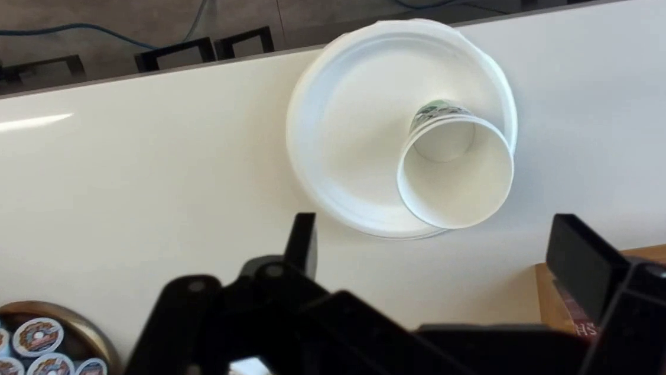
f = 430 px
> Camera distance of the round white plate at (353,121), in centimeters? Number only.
43.9
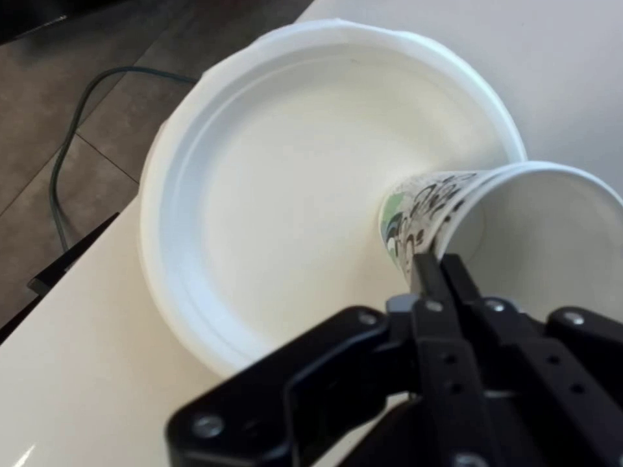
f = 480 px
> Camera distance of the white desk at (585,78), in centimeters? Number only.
27.7
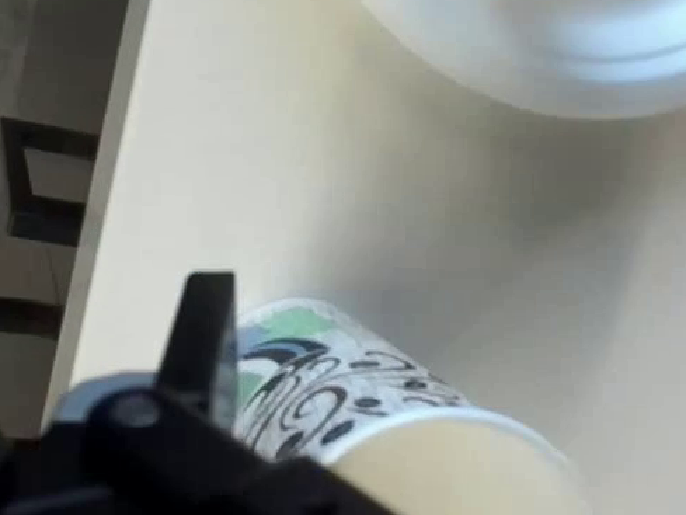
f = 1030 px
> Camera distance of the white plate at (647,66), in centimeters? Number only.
32.6
